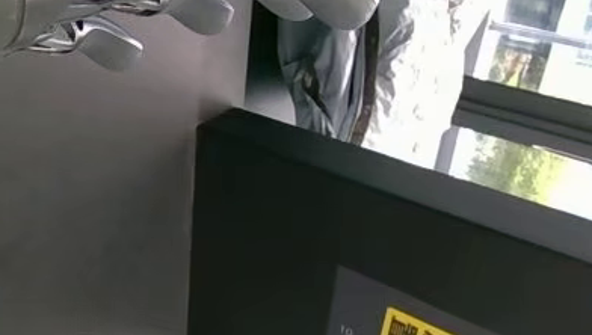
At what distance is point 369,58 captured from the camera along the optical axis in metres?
0.449

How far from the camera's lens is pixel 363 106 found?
1.531ft

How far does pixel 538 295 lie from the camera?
0.952 ft

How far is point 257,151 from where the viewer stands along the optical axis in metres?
0.343

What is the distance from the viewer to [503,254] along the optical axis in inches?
11.51

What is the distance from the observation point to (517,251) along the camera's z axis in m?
0.289

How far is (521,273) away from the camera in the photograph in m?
0.291

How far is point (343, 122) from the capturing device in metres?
0.474
